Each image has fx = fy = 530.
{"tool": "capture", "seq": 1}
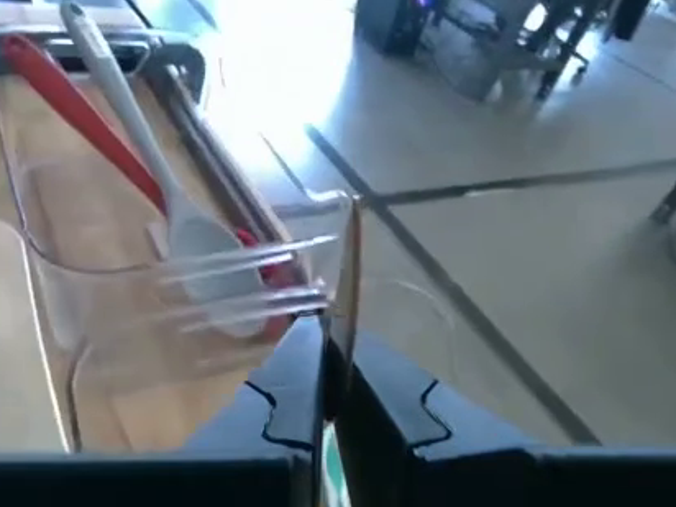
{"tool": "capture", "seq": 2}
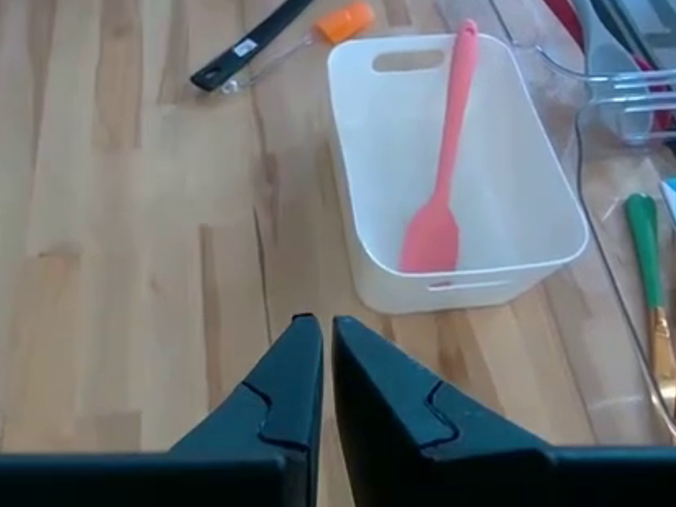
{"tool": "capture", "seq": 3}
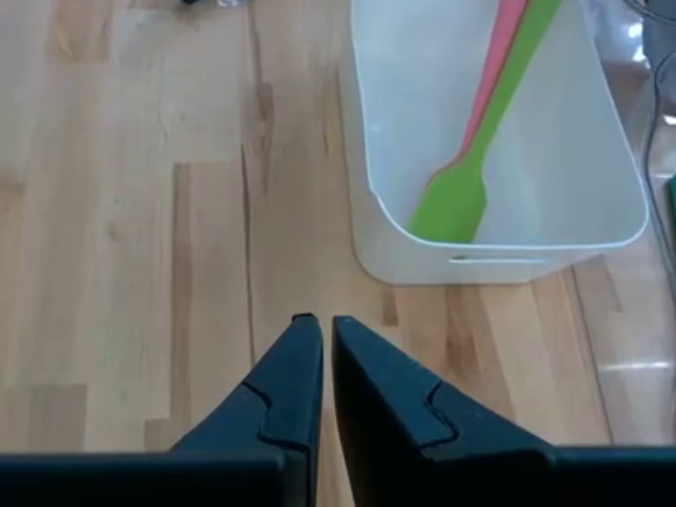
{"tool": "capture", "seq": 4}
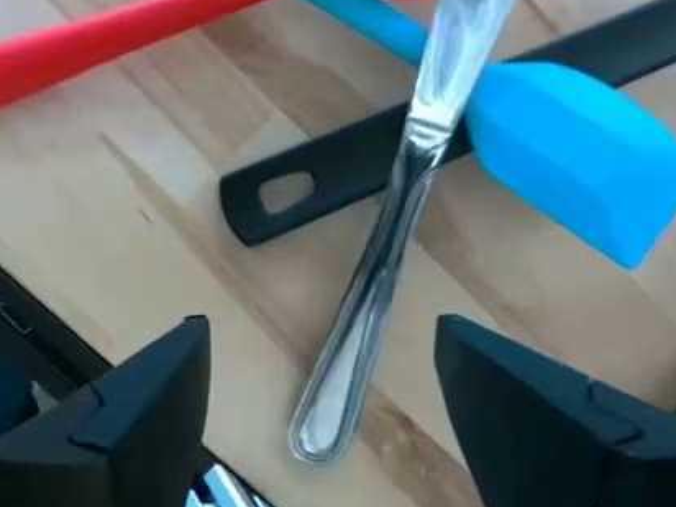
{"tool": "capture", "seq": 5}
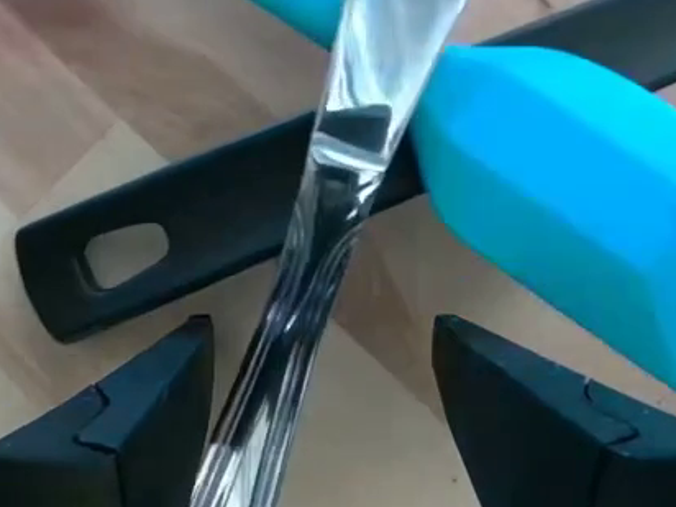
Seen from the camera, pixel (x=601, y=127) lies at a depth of 0.09 m.
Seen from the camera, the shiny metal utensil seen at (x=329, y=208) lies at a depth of 0.09 m.
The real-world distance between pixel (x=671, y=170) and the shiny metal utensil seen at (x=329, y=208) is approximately 0.06 m.
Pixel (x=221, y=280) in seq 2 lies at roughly 0.38 m from the camera.
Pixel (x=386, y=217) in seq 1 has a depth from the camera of 2.04 m.
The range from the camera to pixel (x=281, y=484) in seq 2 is 0.03 m.
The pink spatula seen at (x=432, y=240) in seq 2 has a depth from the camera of 0.40 m.
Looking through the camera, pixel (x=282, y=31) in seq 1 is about 3.23 m away.
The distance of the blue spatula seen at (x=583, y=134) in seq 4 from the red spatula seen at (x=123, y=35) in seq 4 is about 0.13 m.
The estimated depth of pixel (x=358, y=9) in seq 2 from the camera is 0.53 m.
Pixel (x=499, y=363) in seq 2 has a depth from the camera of 0.38 m.
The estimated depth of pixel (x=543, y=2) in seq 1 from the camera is 3.13 m.
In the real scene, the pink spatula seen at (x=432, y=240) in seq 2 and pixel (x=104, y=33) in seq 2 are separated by 0.37 m, point to point.
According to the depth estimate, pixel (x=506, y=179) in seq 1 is 2.54 m from the camera.
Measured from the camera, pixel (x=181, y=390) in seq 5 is 0.08 m away.
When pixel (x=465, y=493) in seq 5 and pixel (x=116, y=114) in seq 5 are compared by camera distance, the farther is pixel (x=465, y=493) in seq 5.
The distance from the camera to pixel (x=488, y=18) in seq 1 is 3.29 m.
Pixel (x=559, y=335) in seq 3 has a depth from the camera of 0.33 m.
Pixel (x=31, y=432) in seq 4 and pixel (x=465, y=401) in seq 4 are 0.07 m apart.
